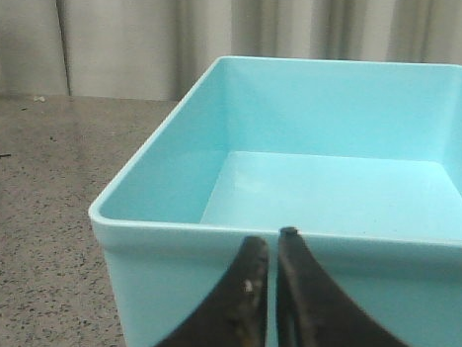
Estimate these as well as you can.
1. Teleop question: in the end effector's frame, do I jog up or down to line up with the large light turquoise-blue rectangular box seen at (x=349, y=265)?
down
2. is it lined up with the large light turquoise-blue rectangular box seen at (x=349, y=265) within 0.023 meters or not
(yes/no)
no
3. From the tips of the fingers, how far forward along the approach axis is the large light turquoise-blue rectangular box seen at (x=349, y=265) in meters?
0.064
